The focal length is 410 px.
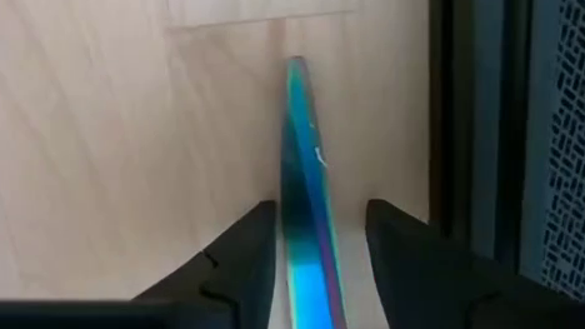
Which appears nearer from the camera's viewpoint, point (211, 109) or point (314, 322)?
point (211, 109)

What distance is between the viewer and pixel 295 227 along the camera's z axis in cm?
9.6

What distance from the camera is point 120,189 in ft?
0.29

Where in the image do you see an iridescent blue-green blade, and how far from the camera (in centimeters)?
[305, 232], 9.7 centimeters

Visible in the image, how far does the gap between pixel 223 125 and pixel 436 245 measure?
1.92 inches

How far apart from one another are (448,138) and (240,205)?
0.165 ft

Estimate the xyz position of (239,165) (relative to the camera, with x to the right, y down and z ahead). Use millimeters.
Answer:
(-12, 0, 89)

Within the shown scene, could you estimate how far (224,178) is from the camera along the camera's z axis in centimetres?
9.0

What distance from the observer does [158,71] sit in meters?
0.08

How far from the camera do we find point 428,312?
2.86 inches

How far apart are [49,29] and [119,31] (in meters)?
0.01

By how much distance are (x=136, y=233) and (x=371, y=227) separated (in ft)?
0.18

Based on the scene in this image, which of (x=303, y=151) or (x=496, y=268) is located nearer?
(x=496, y=268)

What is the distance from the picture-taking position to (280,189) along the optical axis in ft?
0.30

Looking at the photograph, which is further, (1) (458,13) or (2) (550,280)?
(2) (550,280)

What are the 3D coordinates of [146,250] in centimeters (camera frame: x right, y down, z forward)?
(-3.4, 2.0, 9.3)

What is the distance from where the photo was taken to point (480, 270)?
0.222 ft

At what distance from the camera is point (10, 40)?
75 mm
